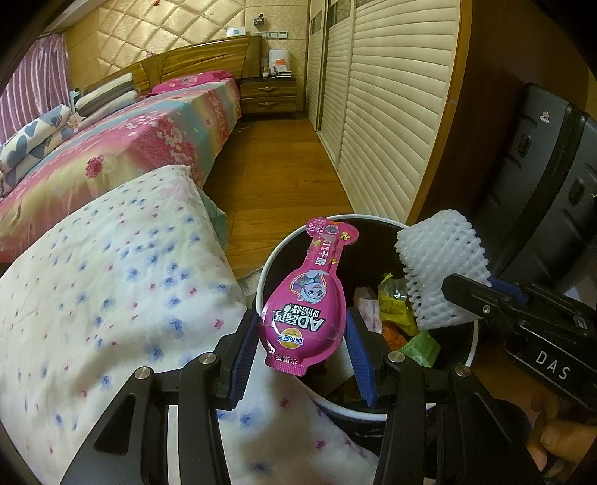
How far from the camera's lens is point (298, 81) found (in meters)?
2.011

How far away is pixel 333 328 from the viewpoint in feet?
0.331

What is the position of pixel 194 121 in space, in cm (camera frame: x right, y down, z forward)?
(-44.5, -56.9, 78.9)

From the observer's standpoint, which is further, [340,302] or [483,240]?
[483,240]

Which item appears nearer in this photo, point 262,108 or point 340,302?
point 340,302

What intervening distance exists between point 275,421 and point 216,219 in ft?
1.258

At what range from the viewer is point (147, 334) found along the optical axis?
0.436 ft

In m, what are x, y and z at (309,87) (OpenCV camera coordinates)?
(0.083, -1.732, 1.926)

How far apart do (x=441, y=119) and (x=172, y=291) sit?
566mm

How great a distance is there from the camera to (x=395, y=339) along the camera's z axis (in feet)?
0.887

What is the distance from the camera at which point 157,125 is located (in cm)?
53.2

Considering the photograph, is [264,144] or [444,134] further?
[264,144]

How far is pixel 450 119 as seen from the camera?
355 mm

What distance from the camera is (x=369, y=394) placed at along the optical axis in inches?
2.57

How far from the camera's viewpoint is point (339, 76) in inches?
43.41

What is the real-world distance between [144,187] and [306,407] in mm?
332

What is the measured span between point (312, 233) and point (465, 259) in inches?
4.22

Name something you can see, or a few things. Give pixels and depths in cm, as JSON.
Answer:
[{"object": "flowered quilt", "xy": [112, 284], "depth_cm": 16.5}, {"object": "trash bin", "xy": [471, 351], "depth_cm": 16.1}, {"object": "pink snack packet", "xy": [306, 313], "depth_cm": 10.4}]
